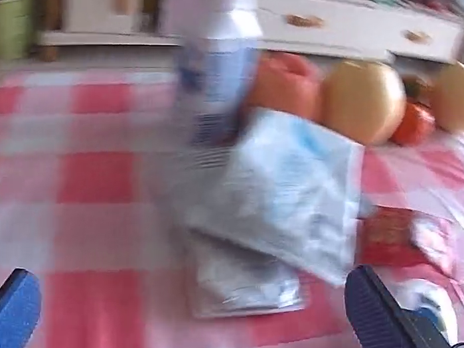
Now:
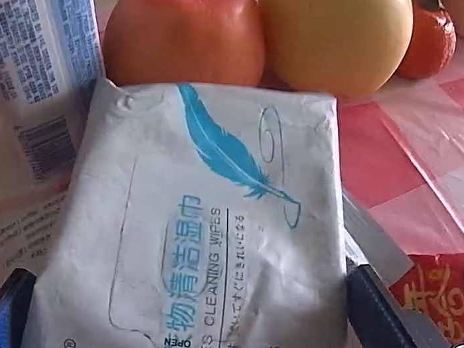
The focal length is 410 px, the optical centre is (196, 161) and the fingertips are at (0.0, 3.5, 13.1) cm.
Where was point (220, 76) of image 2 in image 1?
[302, 115]
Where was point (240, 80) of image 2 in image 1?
[312, 119]
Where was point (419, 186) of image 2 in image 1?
[391, 192]
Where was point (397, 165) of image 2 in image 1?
[381, 181]
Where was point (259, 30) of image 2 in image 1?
[322, 98]
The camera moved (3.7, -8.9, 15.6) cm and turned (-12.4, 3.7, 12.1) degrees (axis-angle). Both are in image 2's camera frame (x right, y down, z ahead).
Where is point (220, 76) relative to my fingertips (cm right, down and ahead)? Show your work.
Same point in image 1: (302, 115)
Lens distortion: small
Corrected for the turn = (302, 115) rotated by (12.4, -3.7, -12.1) degrees = (257, 4)
Disparity in y = 4 - 76 = -72 px
Pixels from centre = 4 - 161 = -157 px
Depth = (focal length * move down - pixels from centre * move ahead) / disparity = (410 * (-8.9) - (-157) * 15.6) / (-72) = (-3649 - (-2449.2)) / (-72) = -1199.8 / (-72) = 16.7 cm
Right of the camera = (x - centre x) * depth / focal length = (220 - 196) * 16.7 / 410 = 1.0 cm
Down from the camera = (y - centre y) * depth / focal length = (76 - 161) * 16.7 / 410 = -3.5 cm
From the fingertips = (right, down, depth) - fingertips = (1.0, -3.5, 16.7) - (0.0, 3.5, 13.1) = (1.0, -7.0, 3.6) cm
Between the fingers? no
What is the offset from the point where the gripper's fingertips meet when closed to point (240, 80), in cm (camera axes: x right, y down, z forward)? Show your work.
Same point in image 1: (312, 119)
Lens distortion: small
Corrected for the turn = (312, 119) rotated by (12.4, -3.7, -12.1) degrees = (268, 6)
Disparity in y = 6 - 80 = -74 px
Pixels from centre = 6 - 161 = -155 px
Depth = (focal length * move down - pixels from centre * move ahead) / disparity = (410 * (-8.9) - (-155) * 15.6) / (-74) = (-3649 - (-2418)) / (-74) = -1231 / (-74) = 16.6 cm
Right of the camera = (x - centre x) * depth / focal length = (240 - 196) * 16.6 / 410 = 1.8 cm
Down from the camera = (y - centre y) * depth / focal length = (80 - 161) * 16.6 / 410 = -3.3 cm
From the fingertips = (right, down, depth) - fingertips = (1.8, -3.3, 16.6) - (0.0, 3.5, 13.1) = (1.8, -6.8, 3.5) cm
Between the fingers? no
